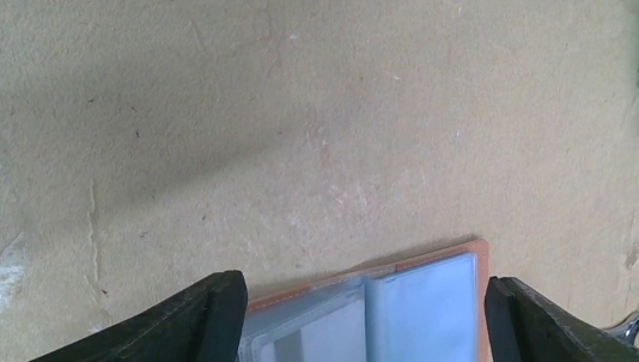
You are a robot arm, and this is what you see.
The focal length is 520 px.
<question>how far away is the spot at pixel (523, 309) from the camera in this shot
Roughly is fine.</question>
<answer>11cm</answer>
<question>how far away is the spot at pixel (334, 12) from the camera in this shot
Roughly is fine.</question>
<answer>21cm</answer>
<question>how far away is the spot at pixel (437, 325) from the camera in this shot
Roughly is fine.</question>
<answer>25cm</answer>
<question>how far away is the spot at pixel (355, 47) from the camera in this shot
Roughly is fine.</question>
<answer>22cm</answer>
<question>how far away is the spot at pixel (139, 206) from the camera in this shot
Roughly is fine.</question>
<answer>19cm</answer>
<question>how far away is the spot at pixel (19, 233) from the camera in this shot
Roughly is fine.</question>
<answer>18cm</answer>
